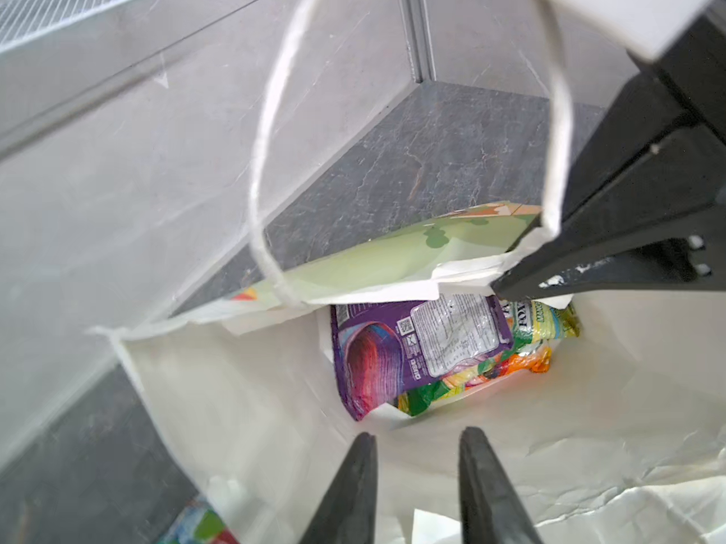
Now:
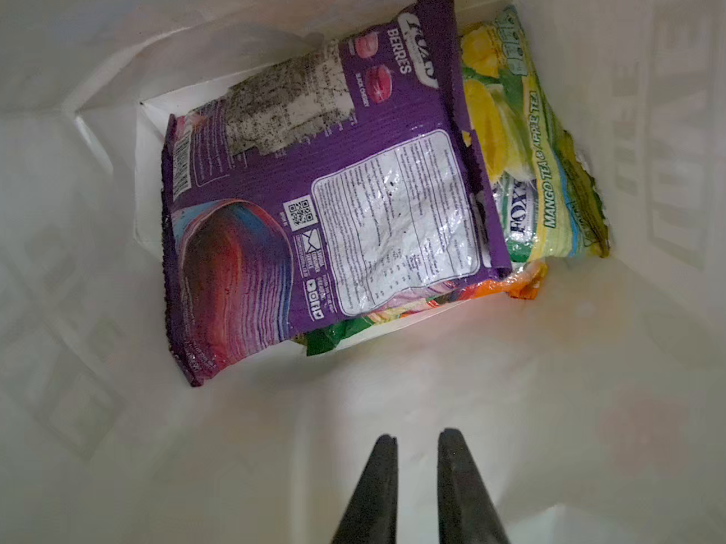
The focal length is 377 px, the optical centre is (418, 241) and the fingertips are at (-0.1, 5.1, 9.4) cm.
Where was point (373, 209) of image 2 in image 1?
[442, 320]
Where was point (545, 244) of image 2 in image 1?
[539, 331]
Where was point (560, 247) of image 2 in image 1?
[549, 332]
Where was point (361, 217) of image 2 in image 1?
[436, 325]
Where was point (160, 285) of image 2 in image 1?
[332, 371]
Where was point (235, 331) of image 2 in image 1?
[374, 389]
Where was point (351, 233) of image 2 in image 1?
[432, 334]
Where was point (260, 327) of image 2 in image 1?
[387, 385]
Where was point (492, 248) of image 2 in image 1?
[503, 332]
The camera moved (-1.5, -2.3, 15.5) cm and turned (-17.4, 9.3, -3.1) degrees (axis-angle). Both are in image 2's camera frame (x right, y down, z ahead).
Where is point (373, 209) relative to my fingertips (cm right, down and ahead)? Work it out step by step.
Same point in image 1: (442, 320)
Lens distortion: small
With the camera's turn undone = (442, 320) rotated by (17.4, -9.3, 3.1) degrees = (379, 204)
Shift in x = 379 - 373 = 6 px, too small to triangulate
Depth by eye ≈ 16.5 cm
Right of the camera = (x - centre x) · depth / focal length = (373 - 418) · 16.5 / 377 = -2.0 cm
Down from the camera = (y - centre y) · depth / focal length = (209 - 241) · 16.5 / 377 = -1.4 cm
From the fingertips = (right, down, depth) - fingertips = (-2.0, -1.4, 16.5) - (-0.1, 5.1, 9.4) = (-1.9, -6.5, 7.1) cm
Between the fingers? no
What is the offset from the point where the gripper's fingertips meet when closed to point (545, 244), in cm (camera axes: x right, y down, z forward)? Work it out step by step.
Same point in image 1: (539, 331)
Lens distortion: small
With the camera's turn undone = (539, 331) rotated by (17.4, -9.3, 3.1) degrees = (470, 218)
Shift in x = 470 - 545 = -75 px
Pixels from centre = 470 - 418 = 52 px
Depth = (focal length · move right - pixels from centre · move ahead) / shift = (377 · (-1.5) - 52 · 15.5) / (-75) = (-565.5 - 806) / (-75) = -1371.5 / (-75) = 18.3 cm
Right of the camera = (x - centre x) · depth / focal length = (545 - 418) · 18.3 / 377 = 6.2 cm
Down from the camera = (y - centre y) · depth / focal length = (244 - 241) · 18.3 / 377 = 0.1 cm
From the fingertips = (right, down, depth) - fingertips = (6.2, 0.1, 18.3) - (-0.1, 5.1, 9.4) = (6.3, -5.0, 8.9) cm
Between the fingers? no
